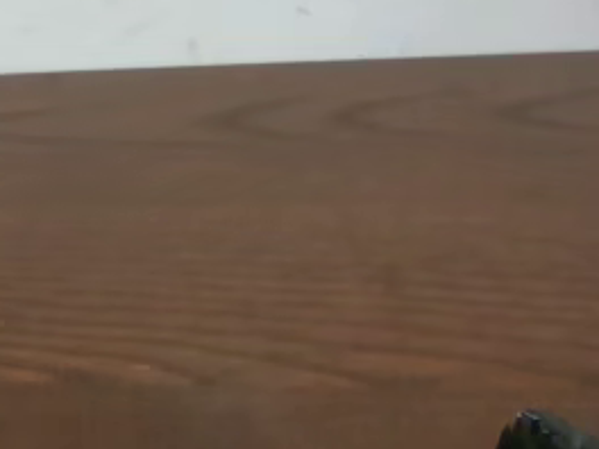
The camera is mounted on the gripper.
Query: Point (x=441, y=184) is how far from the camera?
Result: About 0.454 metres
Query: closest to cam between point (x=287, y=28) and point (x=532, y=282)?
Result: Point (x=532, y=282)
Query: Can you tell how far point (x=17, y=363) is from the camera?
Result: About 0.323 metres
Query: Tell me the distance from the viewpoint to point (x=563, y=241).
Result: About 0.413 metres
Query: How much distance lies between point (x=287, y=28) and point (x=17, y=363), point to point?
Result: About 0.359 metres
